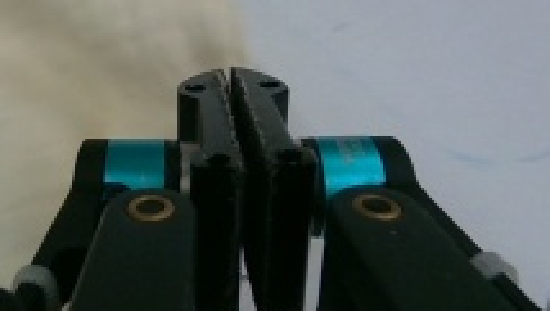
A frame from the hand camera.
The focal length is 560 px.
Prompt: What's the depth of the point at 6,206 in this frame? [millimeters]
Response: 151mm

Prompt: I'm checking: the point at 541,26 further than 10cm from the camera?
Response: Yes

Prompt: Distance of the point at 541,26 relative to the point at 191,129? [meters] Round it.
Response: 0.15m

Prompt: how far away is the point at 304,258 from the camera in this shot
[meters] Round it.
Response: 0.09m

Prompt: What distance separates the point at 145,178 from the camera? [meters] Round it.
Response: 0.08m

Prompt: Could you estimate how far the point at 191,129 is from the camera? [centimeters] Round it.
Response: 10cm

